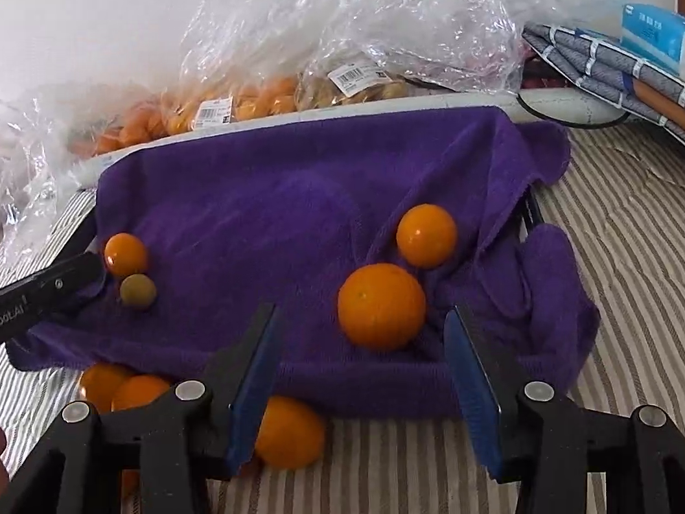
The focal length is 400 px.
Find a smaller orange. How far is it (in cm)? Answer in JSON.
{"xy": [426, 235], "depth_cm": 19.9}
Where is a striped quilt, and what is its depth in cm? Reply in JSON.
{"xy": [649, 355], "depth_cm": 14.8}
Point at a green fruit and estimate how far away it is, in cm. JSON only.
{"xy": [138, 290], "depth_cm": 22.1}
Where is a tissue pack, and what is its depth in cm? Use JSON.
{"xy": [681, 50], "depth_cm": 24.0}
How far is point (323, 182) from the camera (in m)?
0.28
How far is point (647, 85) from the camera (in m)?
0.23
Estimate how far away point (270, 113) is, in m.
0.38
